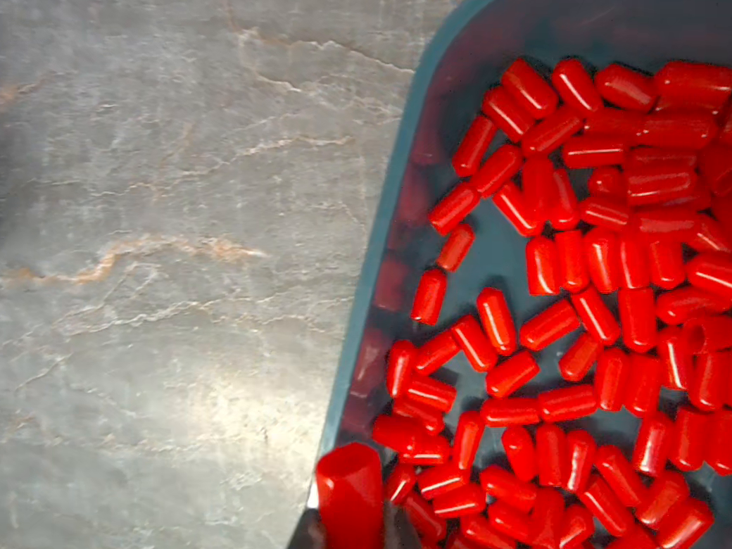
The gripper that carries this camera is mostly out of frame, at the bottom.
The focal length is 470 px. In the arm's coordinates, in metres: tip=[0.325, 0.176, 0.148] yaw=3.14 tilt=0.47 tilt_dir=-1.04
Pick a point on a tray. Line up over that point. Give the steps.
Tray: pixel (374, 312)
Where the gripper would land: (350, 540)
Gap right in the image ≈ -0.012 m (as if seen from straight overhead; perspective puts the point's pixel right of the landing spot)
Gap up in the image ≈ 0.032 m
Image right, in the arm's axes = (cos(yaw), sin(yaw)) = (cos(3.14), sin(3.14)) = (-1.000, 0.002)
Image up, in the arm's axes = (-sin(yaw), cos(yaw)) = (-0.002, -1.000)
Move = gap right × image right + gap up × image up = -0.012 × (-1.000, 0.002) + 0.032 × (-0.002, -1.000) = (0.012, -0.032) m
Target = tip + move = (0.325, 0.176) + (0.012, -0.032) = (0.337, 0.144) m
Length of the move = √(0.012² + (-0.032)²) = 0.034 m
Lined up before moving (within 0.02 m)? 0.034 ≥ 0.02, so no
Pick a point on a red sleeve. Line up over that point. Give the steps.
Red sleeve: pixel (348, 488)
Where the gripper would land: (350, 540)
Gap right in the image ≈ 0.001 m
Gap up in the image ≈ 0.014 m
Image right, in the arm's axes = (cos(yaw), sin(yaw)) = (cos(3.14), sin(3.14)) = (-1.000, 0.002)
Image up, in the arm's axes = (-sin(yaw), cos(yaw)) = (-0.002, -1.000)
Move = gap right × image right + gap up × image up = 0.001 × (-1.000, 0.002) + 0.014 × (-0.002, -1.000) = (-0.001, -0.014) m
Target = tip + move = (0.325, 0.176) + (-0.001, -0.014) = (0.324, 0.162) m
Length of the move = √((-0.001)² + (-0.014)²) = 0.014 m
Lined up before moving (within 0.02 m)? 0.014 < 0.02, so yes
